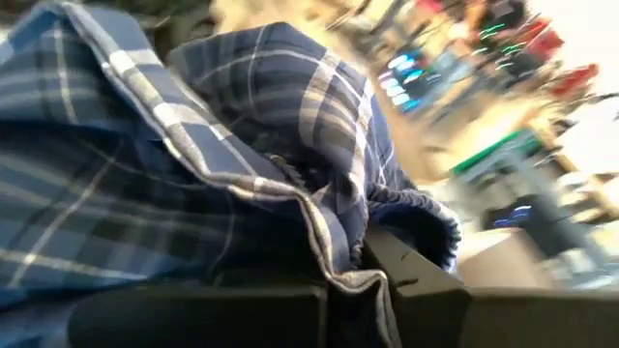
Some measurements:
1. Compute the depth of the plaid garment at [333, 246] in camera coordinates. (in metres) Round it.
roughly 0.07m
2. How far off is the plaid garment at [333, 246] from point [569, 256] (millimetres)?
roughly 3155mm
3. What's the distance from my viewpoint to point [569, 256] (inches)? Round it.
roughly 95in
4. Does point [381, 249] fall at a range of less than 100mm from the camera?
yes
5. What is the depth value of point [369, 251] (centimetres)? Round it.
roughly 7cm
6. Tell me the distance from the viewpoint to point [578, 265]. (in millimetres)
roughly 2439mm
